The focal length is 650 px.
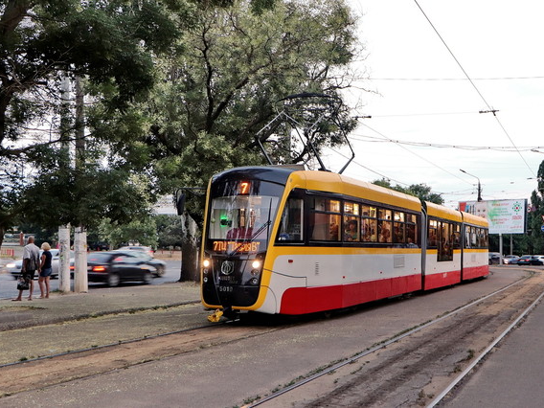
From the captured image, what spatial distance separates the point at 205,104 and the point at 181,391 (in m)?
19.3

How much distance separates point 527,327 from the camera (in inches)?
503

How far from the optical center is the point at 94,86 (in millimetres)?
16517

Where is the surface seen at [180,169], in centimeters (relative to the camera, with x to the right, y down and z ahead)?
(-321, -123, 2280)

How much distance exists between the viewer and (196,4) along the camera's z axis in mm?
15254

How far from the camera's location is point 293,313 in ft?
40.6

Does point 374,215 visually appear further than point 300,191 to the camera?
Yes

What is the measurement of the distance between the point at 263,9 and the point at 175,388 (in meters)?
9.67

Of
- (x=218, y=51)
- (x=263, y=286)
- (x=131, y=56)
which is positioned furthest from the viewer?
(x=218, y=51)

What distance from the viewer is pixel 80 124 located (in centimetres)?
1585

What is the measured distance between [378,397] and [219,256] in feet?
19.6

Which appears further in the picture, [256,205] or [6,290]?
[6,290]

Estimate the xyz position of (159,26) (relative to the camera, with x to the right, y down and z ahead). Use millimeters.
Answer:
(-2567, -4053, 14809)

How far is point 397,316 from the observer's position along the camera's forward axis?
1467 centimetres

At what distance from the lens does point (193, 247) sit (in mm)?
27896

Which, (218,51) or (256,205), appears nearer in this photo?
(256,205)

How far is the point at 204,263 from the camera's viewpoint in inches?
492

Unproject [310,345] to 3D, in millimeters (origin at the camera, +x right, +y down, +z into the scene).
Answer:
(611, 2225, 10197)

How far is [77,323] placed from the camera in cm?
1343

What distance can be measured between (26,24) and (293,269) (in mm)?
8503

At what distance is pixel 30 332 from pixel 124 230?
2095 inches

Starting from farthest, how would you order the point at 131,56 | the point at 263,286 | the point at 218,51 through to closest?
the point at 218,51, the point at 131,56, the point at 263,286

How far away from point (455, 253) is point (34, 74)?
57.1ft
